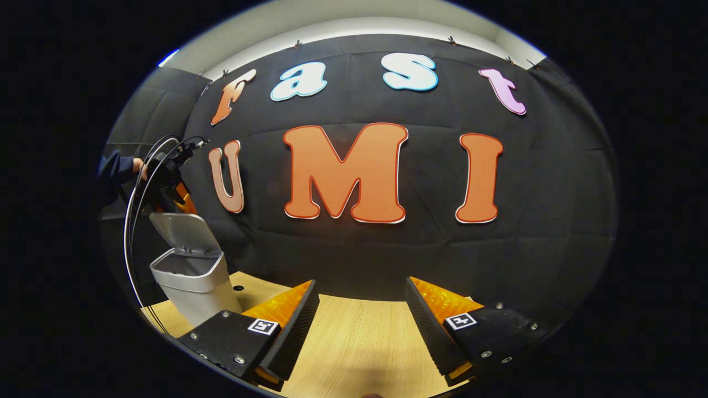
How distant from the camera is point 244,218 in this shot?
57.7 centimetres

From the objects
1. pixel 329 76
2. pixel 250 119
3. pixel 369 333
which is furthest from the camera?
pixel 250 119

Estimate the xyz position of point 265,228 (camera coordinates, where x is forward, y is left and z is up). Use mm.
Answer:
(562, 320, -97)

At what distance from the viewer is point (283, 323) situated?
7.4cm

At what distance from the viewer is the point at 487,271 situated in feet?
1.470

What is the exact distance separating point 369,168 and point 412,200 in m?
0.149

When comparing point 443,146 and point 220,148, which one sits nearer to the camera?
point 443,146

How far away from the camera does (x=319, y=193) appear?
1.600 ft

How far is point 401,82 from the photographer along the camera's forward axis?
40.9 centimetres

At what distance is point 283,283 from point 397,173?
2.143 feet

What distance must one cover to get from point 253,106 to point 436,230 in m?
0.823

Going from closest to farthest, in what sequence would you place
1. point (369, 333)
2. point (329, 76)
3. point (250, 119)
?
point (369, 333) < point (329, 76) < point (250, 119)

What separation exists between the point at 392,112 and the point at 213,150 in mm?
755

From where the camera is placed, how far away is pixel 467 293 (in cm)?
48.4

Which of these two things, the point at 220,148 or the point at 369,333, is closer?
the point at 369,333

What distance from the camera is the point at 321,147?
0.468 metres

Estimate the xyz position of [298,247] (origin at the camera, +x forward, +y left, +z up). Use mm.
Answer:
(550, 188, -167)

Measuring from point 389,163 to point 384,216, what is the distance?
0.164 metres

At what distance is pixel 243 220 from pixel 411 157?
64.1cm

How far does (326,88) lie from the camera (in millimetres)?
451

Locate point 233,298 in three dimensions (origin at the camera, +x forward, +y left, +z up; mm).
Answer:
(363, 371, -329)

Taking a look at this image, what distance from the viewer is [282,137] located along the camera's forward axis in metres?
0.492

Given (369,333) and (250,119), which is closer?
(369,333)
